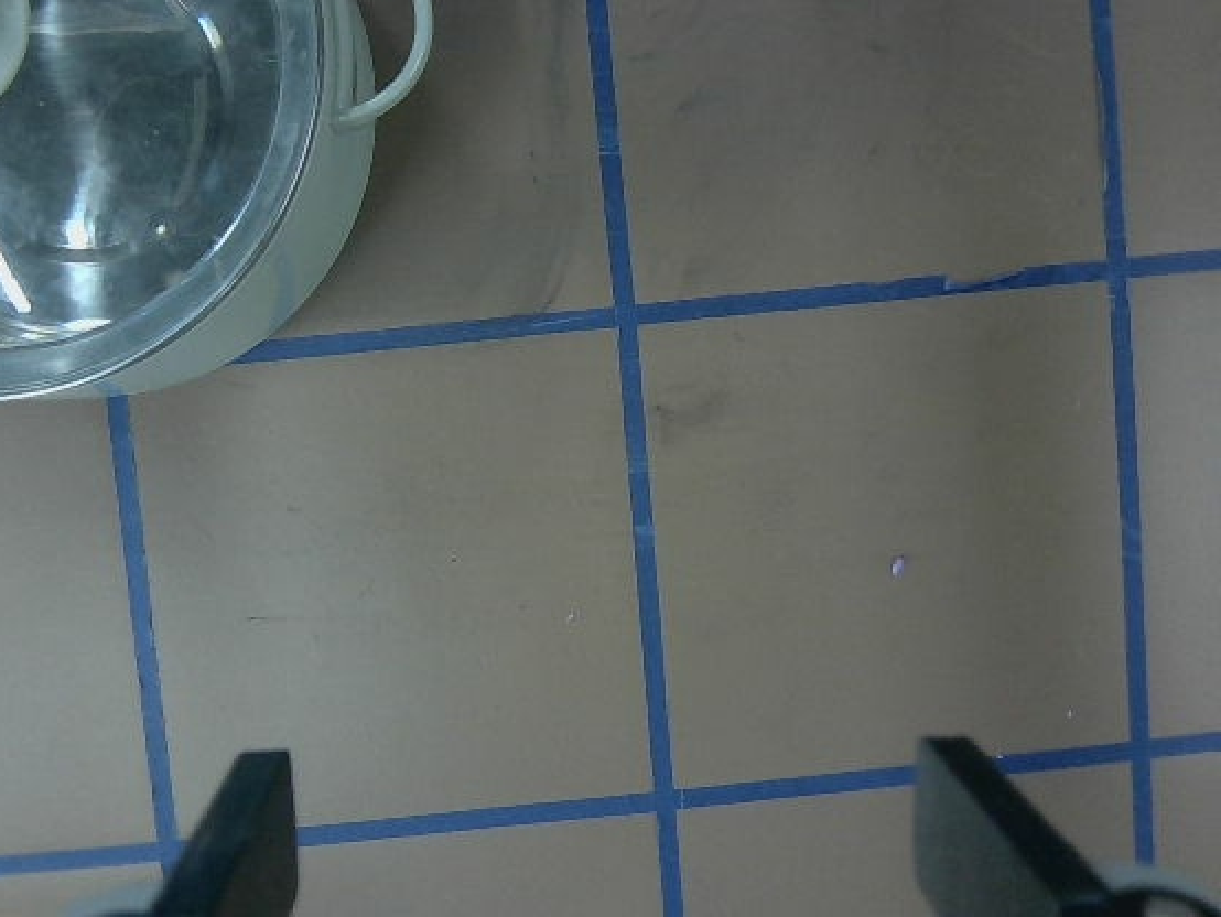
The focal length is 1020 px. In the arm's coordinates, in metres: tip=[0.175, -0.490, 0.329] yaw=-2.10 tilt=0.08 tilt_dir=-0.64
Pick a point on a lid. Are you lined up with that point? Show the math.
Lid: pixel (82, 168)
Where the gripper would land: (543, 500)
Gap right in the image ≈ -0.182 m
Gap up in the image ≈ 0.145 m
Image right, in the arm's axes = (cos(yaw), sin(yaw)) = (cos(-2.10), sin(-2.10)) = (-0.505, -0.863)
Image up, in the arm's axes = (-sin(yaw), cos(yaw)) = (0.863, -0.505)
Move = gap right × image right + gap up × image up = -0.182 × (-0.505, -0.863) + 0.145 × (0.863, -0.505) = (0.217, 0.084) m
New position = tip + move = (0.175, -0.490) + (0.217, 0.084) = (0.392, -0.406) m
Length of the move = √(0.217² + 0.084²) = 0.233 m
Lined up (within 0.02 m)? 0.233 ≥ 0.02, so no
